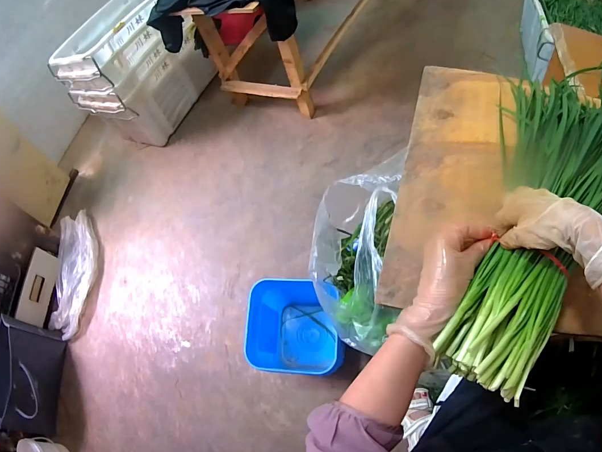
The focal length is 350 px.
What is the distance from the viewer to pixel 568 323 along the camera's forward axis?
34.5cm

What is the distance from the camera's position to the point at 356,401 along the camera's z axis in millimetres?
315

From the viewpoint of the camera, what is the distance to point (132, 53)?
111.6 centimetres

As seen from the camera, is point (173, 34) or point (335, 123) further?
point (335, 123)

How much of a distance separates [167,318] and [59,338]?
639 mm

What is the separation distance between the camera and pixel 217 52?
4.047 ft

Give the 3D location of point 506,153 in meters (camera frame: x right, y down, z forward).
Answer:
(0.311, -0.112, 0.460)

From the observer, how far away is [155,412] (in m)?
1.001

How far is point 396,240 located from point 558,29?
897mm

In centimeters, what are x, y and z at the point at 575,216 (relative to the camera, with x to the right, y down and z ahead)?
(24.2, -0.8, 24.0)

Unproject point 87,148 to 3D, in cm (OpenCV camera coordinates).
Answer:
(-125.0, -42.0, 170.2)

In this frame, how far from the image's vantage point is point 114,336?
45.94 inches

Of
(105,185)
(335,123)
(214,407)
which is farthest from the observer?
(105,185)

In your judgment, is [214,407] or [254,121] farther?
[254,121]

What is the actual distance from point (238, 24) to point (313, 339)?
1.530 m

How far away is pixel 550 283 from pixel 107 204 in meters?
1.686

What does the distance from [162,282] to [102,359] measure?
0.426 meters

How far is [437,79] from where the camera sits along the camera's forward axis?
21.91 inches

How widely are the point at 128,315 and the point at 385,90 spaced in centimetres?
136.6

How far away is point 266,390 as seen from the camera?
965 mm

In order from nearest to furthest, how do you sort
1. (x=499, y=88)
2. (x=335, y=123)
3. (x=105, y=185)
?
(x=499, y=88), (x=335, y=123), (x=105, y=185)

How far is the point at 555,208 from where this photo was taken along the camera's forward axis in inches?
10.28

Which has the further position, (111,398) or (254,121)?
(254,121)
